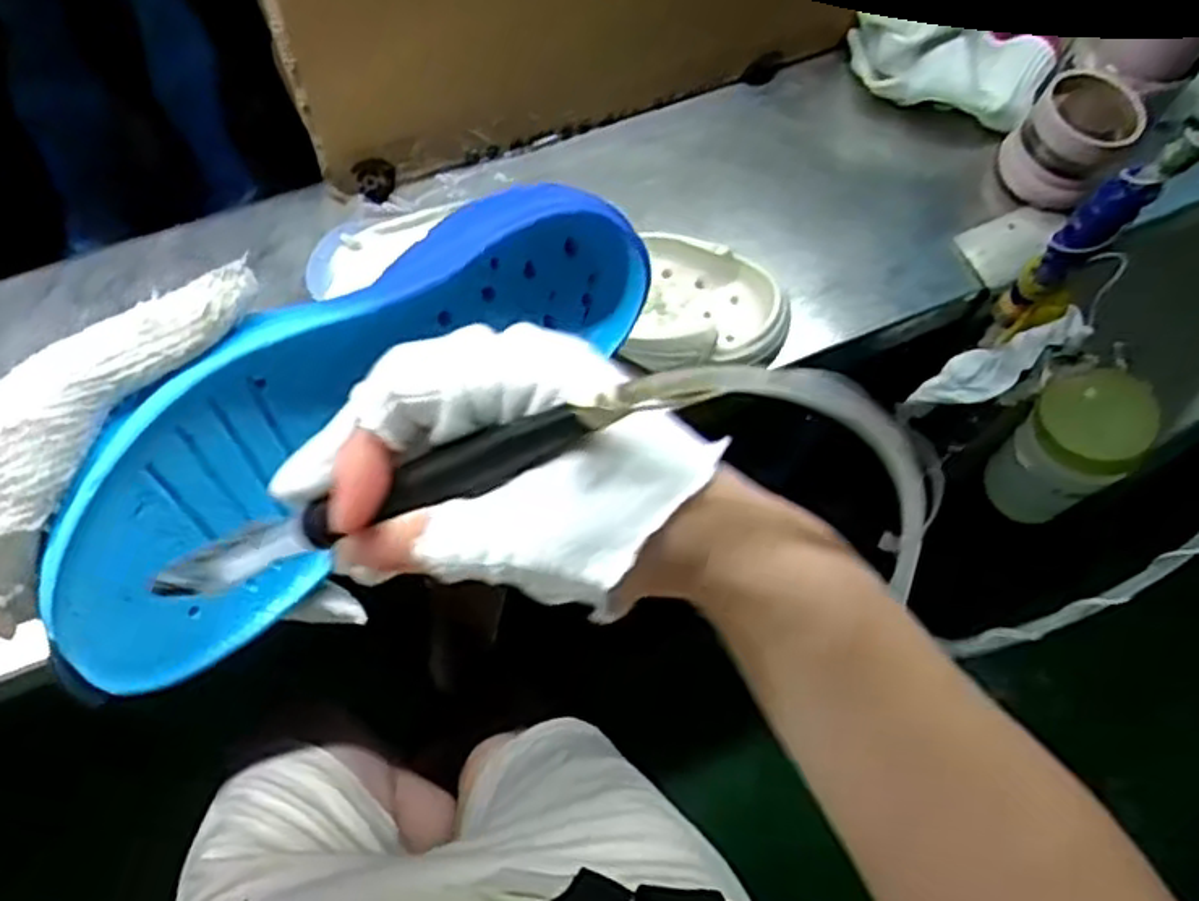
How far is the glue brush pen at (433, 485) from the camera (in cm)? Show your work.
Edge pixels: (155, 593), (653, 395)
True size across the view ≈ 15.1 cm
Apparent size = √((653 − 155)² + (593 − 395)²) = 536 px
Focal length ≈ 960 px
Distance from the camera = focal length × true size ÷ apparent size = 960 × 15.1 ÷ 536 = 27.0 cm
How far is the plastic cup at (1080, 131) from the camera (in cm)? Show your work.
Edge pixels: (1118, 80), (1022, 203)
True size across the view ≈ 10.6 cm
Apparent size = √((1118 − 1022)² + (203 − 80)²) = 156 px
Distance from the camera = focal length × true size ÷ apparent size = 960 × 10.6 ÷ 156 = 65.2 cm
